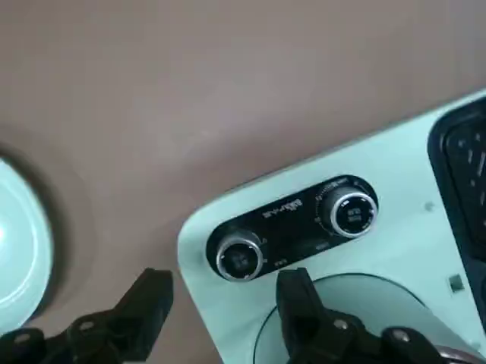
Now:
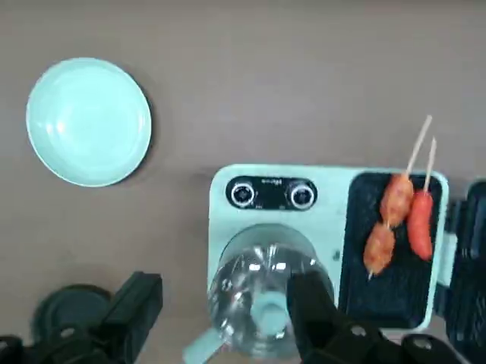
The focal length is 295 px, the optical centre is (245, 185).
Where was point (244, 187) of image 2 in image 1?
[237, 243]
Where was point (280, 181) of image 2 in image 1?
[298, 202]
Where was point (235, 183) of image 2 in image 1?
[218, 243]
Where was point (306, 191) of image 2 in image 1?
[355, 200]
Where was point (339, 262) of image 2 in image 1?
[466, 291]
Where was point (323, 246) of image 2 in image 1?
[427, 282]
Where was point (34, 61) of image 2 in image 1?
out of view
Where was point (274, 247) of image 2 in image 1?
out of view
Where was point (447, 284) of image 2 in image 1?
out of view
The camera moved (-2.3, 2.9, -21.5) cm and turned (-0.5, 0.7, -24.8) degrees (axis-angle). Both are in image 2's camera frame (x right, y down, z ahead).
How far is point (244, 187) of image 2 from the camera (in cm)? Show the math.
In image 1: (237, 243)
Lens distortion: small
With the camera's turn undone = (237, 243) rotated by (0.5, -0.7, 24.8) degrees = (210, 231)
Shift in y = 231 - 187 = 44 px
Pixels from centre = 231 - 185 = 46 px
Depth = (focal length * move down - pixels from centre * move ahead) / shift = (295 * 2.9 - 46 * (-21.5)) / 44 = (855.5 - (-989)) / 44 = 1844.5 / 44 = 41.9 cm
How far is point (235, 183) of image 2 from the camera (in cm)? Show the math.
In image 1: (218, 243)
Lens distortion: small
With the camera's turn undone = (218, 243) rotated by (0.5, -0.7, 24.8) degrees = (193, 223)
Shift in x = 193 - 235 = -42 px
Pixels from centre = 193 - 245 = -52 px
Depth = (focal length * move right - pixels from centre * move ahead) / shift = (295 * (-2.3) - (-52) * (-21.5)) / (-42) = (-678.5 - 1118) / (-42) = -1796.5 / (-42) = 42.8 cm
